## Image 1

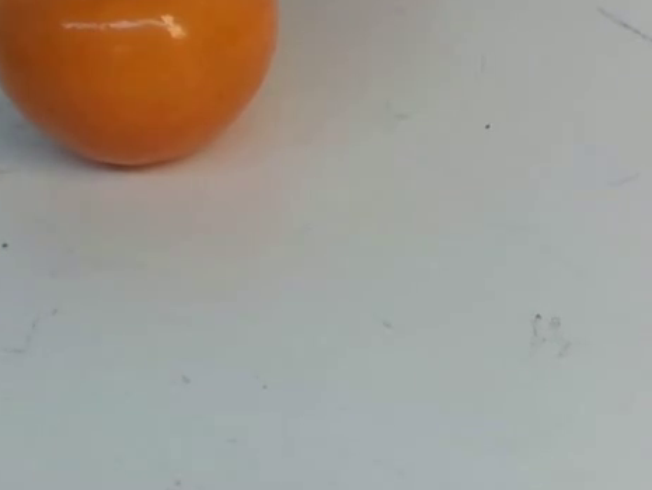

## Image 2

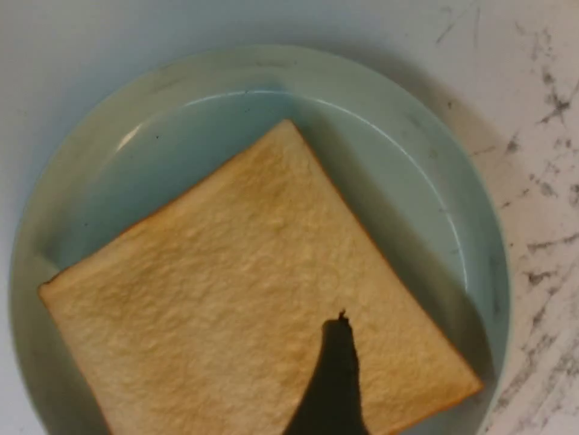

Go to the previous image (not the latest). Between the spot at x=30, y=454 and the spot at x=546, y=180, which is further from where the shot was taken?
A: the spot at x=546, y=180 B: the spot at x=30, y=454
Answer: A: the spot at x=546, y=180
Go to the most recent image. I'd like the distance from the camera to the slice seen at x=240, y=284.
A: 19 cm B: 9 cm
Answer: A: 19 cm
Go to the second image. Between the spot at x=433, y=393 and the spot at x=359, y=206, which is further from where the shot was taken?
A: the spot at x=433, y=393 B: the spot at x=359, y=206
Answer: B: the spot at x=359, y=206
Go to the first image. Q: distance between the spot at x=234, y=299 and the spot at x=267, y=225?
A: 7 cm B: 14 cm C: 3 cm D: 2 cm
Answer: C: 3 cm
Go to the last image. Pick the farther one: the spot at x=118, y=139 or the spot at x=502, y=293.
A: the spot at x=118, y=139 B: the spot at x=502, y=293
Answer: A: the spot at x=118, y=139
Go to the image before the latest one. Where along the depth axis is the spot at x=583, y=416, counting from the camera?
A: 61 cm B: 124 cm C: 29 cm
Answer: C: 29 cm
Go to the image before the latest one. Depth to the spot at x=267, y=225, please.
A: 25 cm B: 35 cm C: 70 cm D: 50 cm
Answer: B: 35 cm
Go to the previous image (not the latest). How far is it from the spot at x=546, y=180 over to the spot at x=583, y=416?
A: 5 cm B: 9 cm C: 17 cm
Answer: B: 9 cm
